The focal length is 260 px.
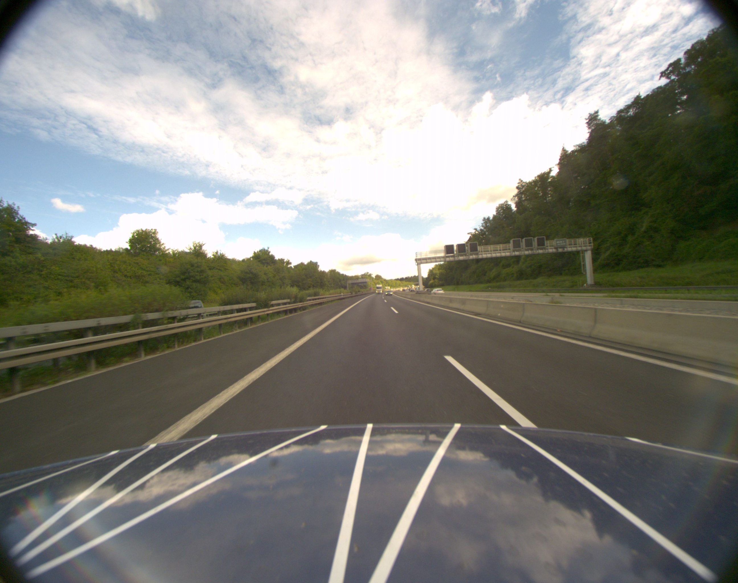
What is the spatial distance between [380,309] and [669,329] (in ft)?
56.2

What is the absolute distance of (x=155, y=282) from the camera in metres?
36.4

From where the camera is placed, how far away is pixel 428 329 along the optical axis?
10.5 metres

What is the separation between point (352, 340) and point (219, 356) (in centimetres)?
391

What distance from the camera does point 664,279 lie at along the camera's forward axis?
1276 inches

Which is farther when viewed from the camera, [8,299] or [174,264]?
[174,264]

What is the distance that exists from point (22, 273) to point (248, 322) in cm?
2912

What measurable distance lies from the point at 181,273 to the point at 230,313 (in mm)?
33963

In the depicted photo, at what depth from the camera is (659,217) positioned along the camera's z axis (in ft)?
137

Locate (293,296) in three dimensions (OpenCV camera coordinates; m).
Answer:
(-6.40, 0.16, 21.46)

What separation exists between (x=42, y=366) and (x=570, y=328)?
519 inches

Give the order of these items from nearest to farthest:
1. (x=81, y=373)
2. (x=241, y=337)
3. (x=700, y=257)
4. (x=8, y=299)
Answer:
(x=81, y=373), (x=241, y=337), (x=8, y=299), (x=700, y=257)

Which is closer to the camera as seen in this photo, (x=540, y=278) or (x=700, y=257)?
(x=700, y=257)

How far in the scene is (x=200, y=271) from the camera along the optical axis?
40387 mm

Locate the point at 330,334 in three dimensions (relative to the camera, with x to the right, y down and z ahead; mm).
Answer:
(-1556, 1587, 10144)

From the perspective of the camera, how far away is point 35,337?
5123 millimetres

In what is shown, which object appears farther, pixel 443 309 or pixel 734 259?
pixel 734 259

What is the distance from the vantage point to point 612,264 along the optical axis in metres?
50.0

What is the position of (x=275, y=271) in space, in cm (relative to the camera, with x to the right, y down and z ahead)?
(-2754, -662, 7505)

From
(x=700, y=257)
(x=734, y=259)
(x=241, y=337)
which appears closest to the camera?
(x=241, y=337)

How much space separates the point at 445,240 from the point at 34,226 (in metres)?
49.4

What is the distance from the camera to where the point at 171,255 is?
141ft

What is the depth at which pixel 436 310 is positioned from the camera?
772 inches
